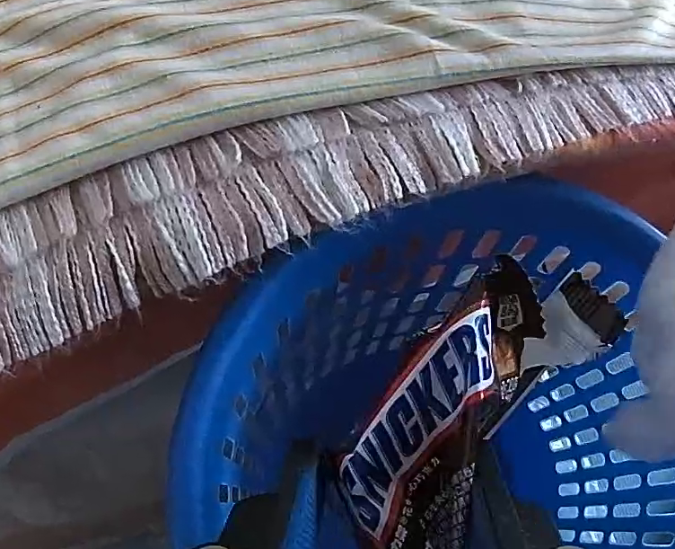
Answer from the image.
### Is the distance from the camera to pixel <465, 498> smaller than the distance from the camera to pixel <563, 233>?
yep

### Along the optical axis, what's the offset from pixel <482, 387> to pixel <184, 457>?
roughly 5.4 centimetres

### I need the depth offset of pixel <276, 318> relative to pixel <16, 307>, please.
roughly 7.4 centimetres

### What's the depth to pixel <153, 96>?
roughly 13.9 centimetres

